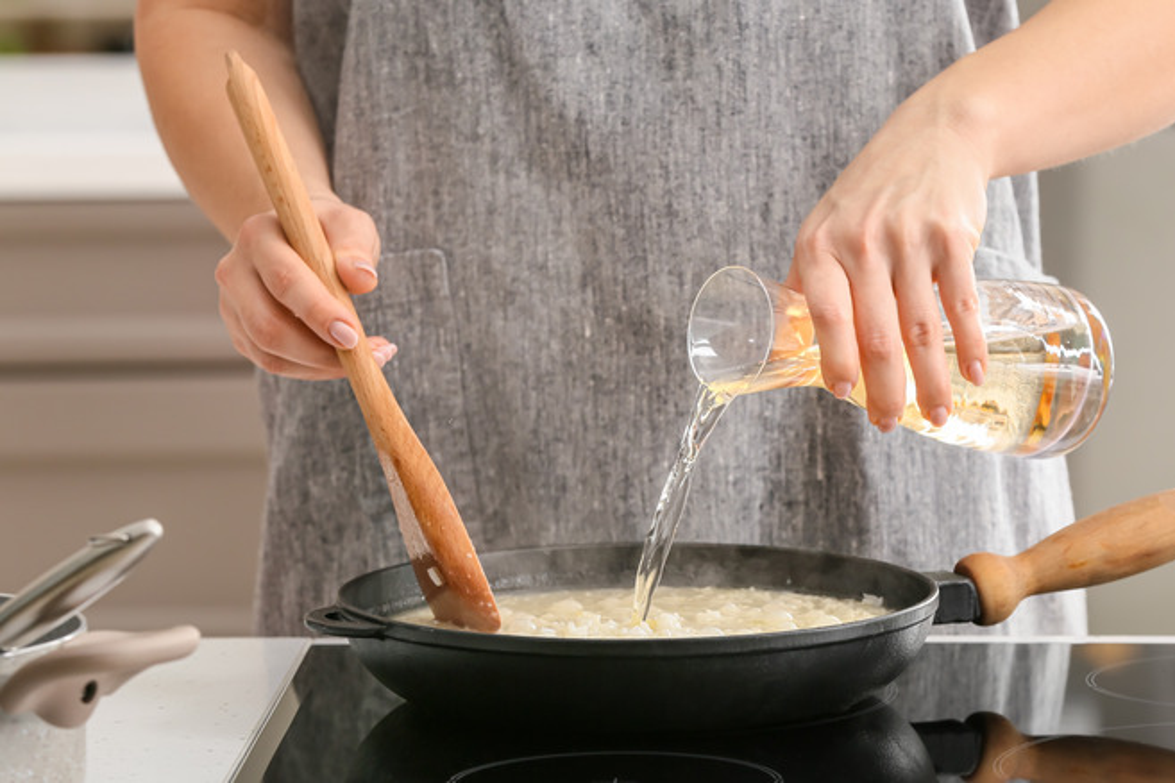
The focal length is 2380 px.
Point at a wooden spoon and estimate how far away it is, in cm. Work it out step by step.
Location: (372, 390)
Endpoints: (233, 52), (474, 626)
Apparent size = √((474 - 233)² + (626 - 52)²) = 623 px
Actual size ≈ 30.7 cm
Distance from the camera = focal length · actual size / apparent size = 2380 · 30.7 / 623 = 117.3 cm
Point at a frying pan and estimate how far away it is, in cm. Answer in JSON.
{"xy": [743, 658], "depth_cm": 103.2}
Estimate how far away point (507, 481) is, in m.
1.486
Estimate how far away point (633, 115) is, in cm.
145.2
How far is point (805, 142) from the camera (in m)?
1.457
